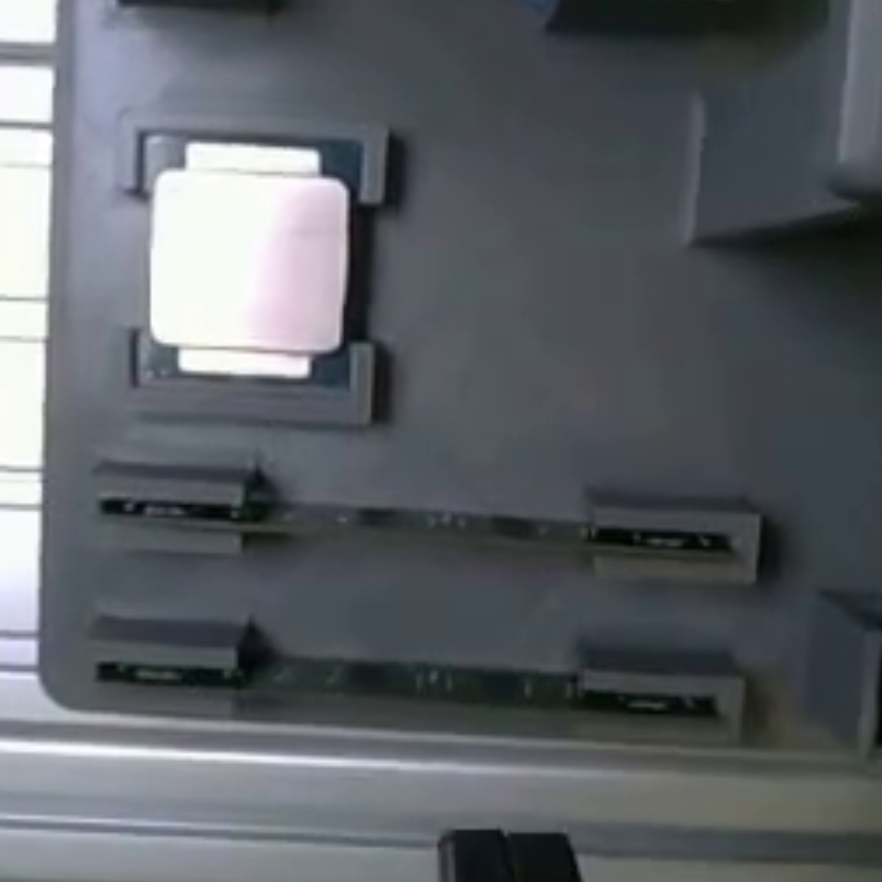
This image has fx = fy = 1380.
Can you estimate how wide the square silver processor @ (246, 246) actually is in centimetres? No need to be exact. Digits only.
4
